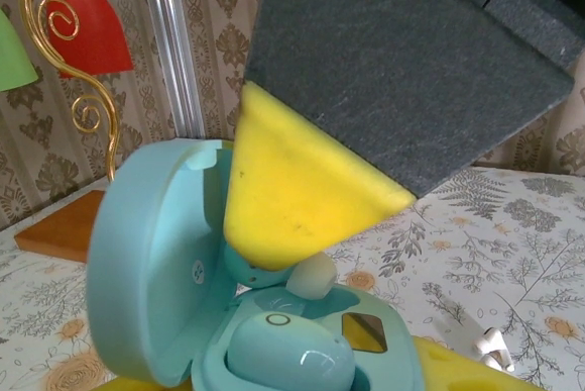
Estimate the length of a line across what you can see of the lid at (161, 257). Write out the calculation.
True size ~ 3.6 cm
Endpoints: (161, 141), (161, 384)
Size in pixels = 384 - 141 = 243 px
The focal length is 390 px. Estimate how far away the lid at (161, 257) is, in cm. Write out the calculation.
Distance = focal length * true size / size in pixels = 390 * 3.6 / 243 = 5.8 cm
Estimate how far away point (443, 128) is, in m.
0.063
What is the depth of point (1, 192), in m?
0.494
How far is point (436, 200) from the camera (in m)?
0.494
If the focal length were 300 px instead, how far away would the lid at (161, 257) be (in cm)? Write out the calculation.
Distance = focal length * true size / size in pixels = 300 * 3.6 / 243 = 4.4 cm
